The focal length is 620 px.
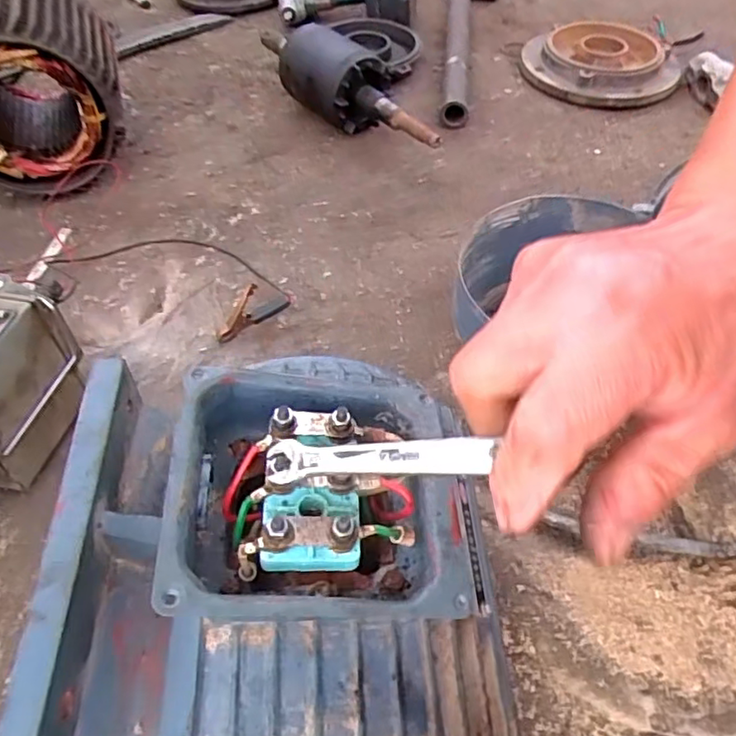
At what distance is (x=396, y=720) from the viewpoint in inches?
9.45

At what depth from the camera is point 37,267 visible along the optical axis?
0.690m

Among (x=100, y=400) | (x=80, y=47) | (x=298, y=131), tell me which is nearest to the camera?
(x=100, y=400)

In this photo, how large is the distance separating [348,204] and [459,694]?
0.629 m

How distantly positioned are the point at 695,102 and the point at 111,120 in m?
0.839

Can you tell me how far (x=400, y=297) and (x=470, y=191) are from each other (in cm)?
22.1

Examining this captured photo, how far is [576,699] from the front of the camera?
423 mm

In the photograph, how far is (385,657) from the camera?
0.254m

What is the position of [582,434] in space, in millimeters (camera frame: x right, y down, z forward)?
(59, 18, 168)

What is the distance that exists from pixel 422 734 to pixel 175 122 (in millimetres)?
905

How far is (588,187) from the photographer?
0.783m

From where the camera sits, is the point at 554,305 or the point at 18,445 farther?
the point at 18,445

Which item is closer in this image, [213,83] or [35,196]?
[35,196]

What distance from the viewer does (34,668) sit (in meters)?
0.227

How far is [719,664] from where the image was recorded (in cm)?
43.2

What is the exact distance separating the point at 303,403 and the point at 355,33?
3.003 feet

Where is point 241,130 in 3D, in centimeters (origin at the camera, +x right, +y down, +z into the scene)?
(-18.5, -34.9, 90.6)

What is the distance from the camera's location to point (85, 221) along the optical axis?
0.765 metres

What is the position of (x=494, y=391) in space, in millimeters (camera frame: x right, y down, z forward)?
(41, 8, 198)

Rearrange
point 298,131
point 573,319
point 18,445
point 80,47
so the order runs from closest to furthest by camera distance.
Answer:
point 573,319 < point 18,445 < point 80,47 < point 298,131

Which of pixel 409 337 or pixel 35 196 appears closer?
pixel 409 337

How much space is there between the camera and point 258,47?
1.053 metres

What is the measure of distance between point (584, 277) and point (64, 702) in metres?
0.251
